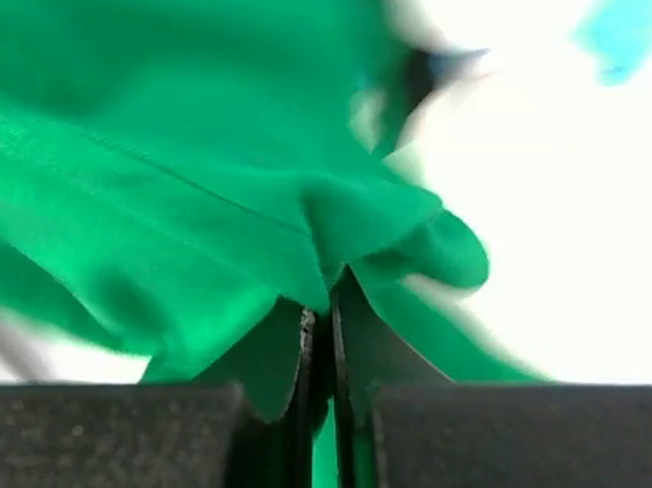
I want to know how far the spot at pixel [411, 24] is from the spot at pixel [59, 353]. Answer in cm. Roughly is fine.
about 32 centimetres
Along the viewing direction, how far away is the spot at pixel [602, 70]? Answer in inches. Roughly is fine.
about 12 inches
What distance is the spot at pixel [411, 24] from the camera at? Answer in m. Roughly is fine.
about 0.28 metres
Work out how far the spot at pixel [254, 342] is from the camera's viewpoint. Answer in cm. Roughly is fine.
about 10 centimetres
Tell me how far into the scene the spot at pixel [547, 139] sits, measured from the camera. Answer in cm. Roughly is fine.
about 40 centimetres
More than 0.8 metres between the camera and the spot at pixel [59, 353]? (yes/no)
no
